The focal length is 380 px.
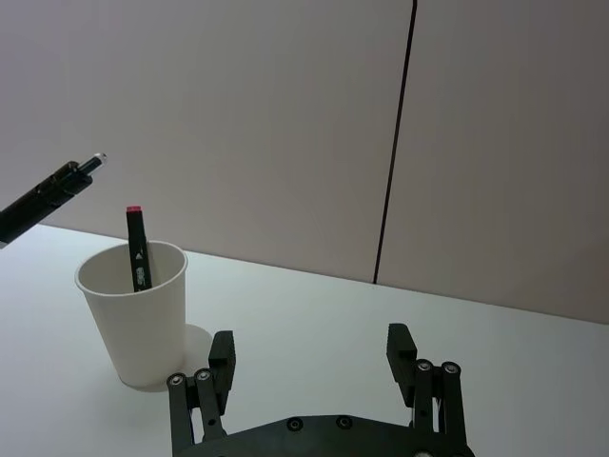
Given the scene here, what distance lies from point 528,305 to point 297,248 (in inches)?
11.84

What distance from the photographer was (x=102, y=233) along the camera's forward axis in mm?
598

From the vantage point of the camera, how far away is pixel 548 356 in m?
0.399

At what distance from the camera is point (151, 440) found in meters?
0.304

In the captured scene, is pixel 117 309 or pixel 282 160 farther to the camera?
pixel 282 160

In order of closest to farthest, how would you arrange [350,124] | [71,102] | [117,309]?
1. [117,309]
2. [350,124]
3. [71,102]

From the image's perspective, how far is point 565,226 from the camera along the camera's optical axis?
16.10 inches

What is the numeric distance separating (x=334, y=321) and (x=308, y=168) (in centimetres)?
18.6

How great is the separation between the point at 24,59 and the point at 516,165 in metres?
0.628

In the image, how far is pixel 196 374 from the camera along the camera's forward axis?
14.1 cm

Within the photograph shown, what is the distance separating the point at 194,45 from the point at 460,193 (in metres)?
0.352

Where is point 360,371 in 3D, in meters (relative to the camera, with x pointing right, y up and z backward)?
(0.059, -0.143, -0.374)

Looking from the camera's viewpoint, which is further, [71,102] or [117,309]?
[71,102]

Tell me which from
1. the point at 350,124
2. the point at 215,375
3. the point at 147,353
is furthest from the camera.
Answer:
the point at 350,124

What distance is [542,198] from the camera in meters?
0.404

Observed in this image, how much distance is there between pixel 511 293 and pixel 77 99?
2.041ft

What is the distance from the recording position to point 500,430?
1.060 feet

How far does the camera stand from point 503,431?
12.69 inches

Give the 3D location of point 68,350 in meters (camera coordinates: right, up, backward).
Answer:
(-0.240, -0.125, -0.383)

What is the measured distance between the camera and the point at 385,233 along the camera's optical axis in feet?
1.554

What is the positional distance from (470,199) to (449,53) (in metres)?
0.158

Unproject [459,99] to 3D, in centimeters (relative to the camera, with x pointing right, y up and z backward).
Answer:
(16.3, 13.4, -38.6)

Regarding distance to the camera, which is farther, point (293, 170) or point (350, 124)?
point (293, 170)
